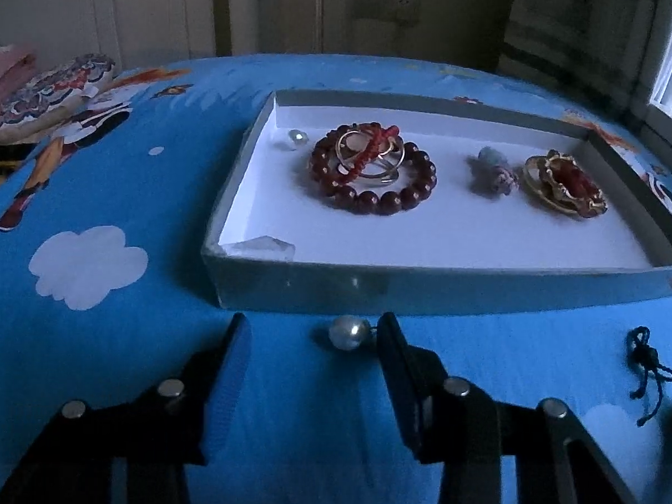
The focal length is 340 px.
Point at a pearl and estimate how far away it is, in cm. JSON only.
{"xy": [348, 333], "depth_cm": 12.1}
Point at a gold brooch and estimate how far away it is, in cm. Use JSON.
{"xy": [566, 185], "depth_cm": 18.0}
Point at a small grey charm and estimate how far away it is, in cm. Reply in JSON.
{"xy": [494, 168], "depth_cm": 19.4}
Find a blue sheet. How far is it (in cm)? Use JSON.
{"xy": [94, 373], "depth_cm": 11.1}
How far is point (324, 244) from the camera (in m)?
0.165
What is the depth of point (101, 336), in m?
0.124
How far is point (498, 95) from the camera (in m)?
0.361
